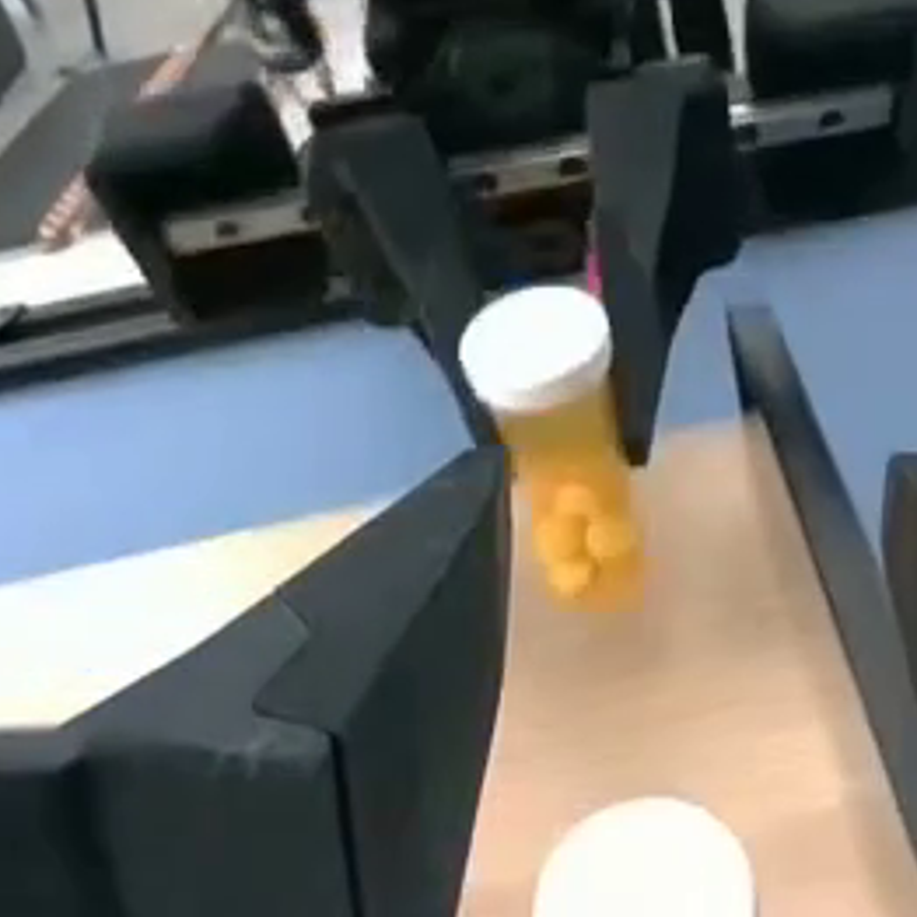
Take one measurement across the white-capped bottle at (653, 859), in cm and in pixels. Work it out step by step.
True size ≈ 2.4 cm
Opposite edges: (547, 859), (747, 859)
Apparent size = 747 - 547 = 200 px
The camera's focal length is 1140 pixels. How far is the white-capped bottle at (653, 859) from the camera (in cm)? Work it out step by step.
Depth = focal length × true size / apparent size = 1140 × 2.4 / 200 = 13.7 cm
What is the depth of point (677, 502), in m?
0.274
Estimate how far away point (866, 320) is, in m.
0.569
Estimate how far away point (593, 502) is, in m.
0.207
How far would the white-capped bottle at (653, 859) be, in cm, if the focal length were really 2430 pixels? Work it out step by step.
Depth = focal length × true size / apparent size = 2430 × 2.4 / 200 = 29.2 cm
